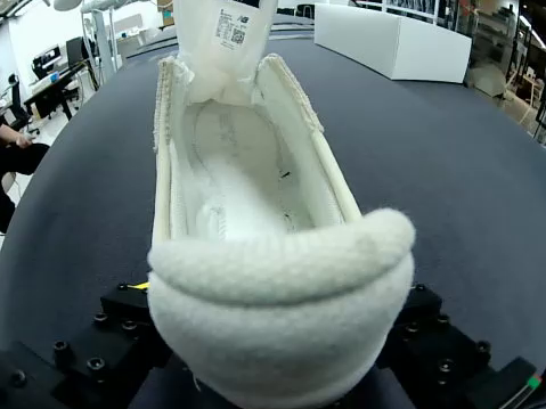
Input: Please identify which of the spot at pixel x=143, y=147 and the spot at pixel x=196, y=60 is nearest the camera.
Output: The spot at pixel x=196, y=60
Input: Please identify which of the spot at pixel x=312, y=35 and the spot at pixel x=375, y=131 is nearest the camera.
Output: The spot at pixel x=375, y=131
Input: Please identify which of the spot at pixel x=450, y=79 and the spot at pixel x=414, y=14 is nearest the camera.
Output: The spot at pixel x=450, y=79
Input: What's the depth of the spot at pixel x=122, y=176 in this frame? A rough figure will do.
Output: 22 cm
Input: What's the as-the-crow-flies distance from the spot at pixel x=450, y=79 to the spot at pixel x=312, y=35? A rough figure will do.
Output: 56 cm
